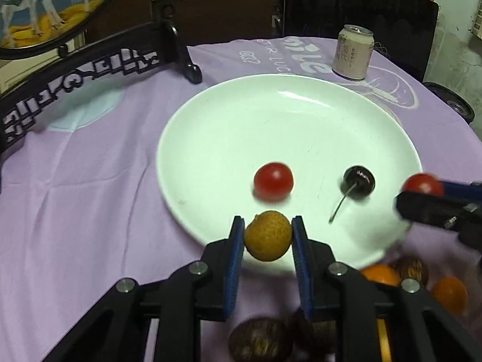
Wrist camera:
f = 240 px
Give your best guess for how wide the small tan-yellow fruit at (x=269, y=233) is. Round it.
About 0.02 m
I need to know which of the white plate and the small tan-yellow fruit at (x=269, y=233) is farther from the camera.
The white plate
distance from the white plate at (x=316, y=126) to the small tan-yellow fruit at (x=269, y=233)? Round it.
About 0.20 m
